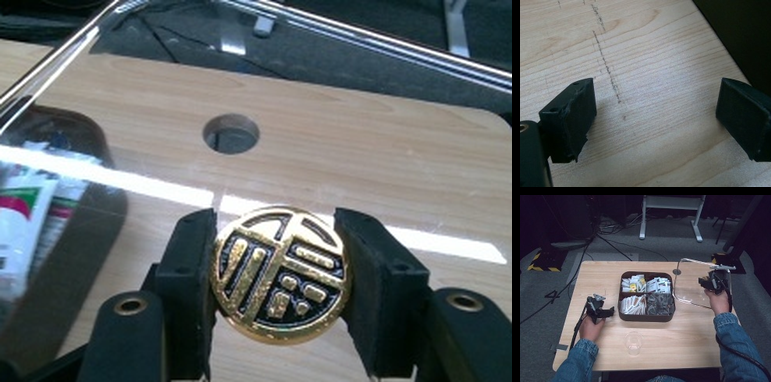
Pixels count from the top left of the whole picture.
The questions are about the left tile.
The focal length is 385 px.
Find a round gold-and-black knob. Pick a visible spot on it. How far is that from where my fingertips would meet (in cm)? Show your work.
Where the fingertips would meet: pixel (273, 233), depth ≈ 11.2 cm
Round gold-and-black knob: pixel (281, 273), depth ≈ 8.6 cm
Ahead = object depth − fingertip depth = 8.6 − 11.2 = -2.6 cm
Right of the fingertips ≈ 0.0 cm
Down from the fingertips ≈ 0.8 cm
Total distance = √(ahead² + right² + down²) = √((-2.6)² + 0.0² + 0.8²) = 2.7 cm
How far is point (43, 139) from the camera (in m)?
0.268
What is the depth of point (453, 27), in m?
1.556
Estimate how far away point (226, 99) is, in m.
0.365
